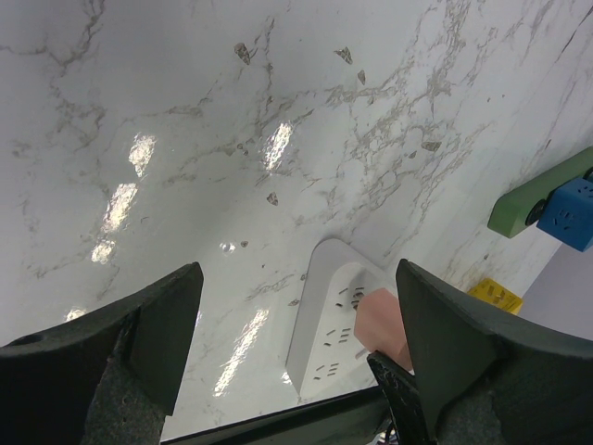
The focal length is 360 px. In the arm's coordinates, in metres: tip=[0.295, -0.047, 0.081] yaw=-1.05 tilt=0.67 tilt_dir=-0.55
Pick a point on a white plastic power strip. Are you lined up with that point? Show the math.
White plastic power strip: pixel (326, 351)
Where the gripper would land if lowered straight down: (221, 196)
Error right in the image ≈ 0.060 m
Error up in the image ≈ -0.151 m
Image right, in the arm's axes = (cos(yaw), sin(yaw)) = (cos(-1.05), sin(-1.05)) = (0.498, -0.867)
Image up, in the arm's axes = (-sin(yaw), cos(yaw)) = (0.867, 0.498)
Move = error right × image right + error up × image up = 0.060 × (0.498, -0.867) + (-0.151) × (0.867, 0.498) = (-0.101, -0.127) m
New position = tip + move = (0.295, -0.047) + (-0.101, -0.127) = (0.194, -0.174) m
Distance to move = √((-0.101)² + (-0.127)²) = 0.162 m
Lined up (within 0.02 m)? 0.162 ≥ 0.02, so no
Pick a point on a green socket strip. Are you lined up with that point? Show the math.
Green socket strip: pixel (511, 210)
Where the gripper would land if lowered straight down: (221, 196)
Error right in the image ≈ 0.339 m
Error up in the image ≈ -0.120 m
Image right, in the arm's axes = (cos(yaw), sin(yaw)) = (cos(-1.05), sin(-1.05)) = (0.498, -0.867)
Image up, in the arm's axes = (-sin(yaw), cos(yaw)) = (0.867, 0.498)
Move = error right × image right + error up × image up = 0.339 × (0.498, -0.867) + (-0.120) × (0.867, 0.498) = (0.065, -0.354) m
New position = tip + move = (0.295, -0.047) + (0.065, -0.354) = (0.360, -0.401) m
Distance to move = √(0.065² + (-0.354)²) = 0.360 m
Lined up (within 0.02 m)? 0.360 ≥ 0.02, so no
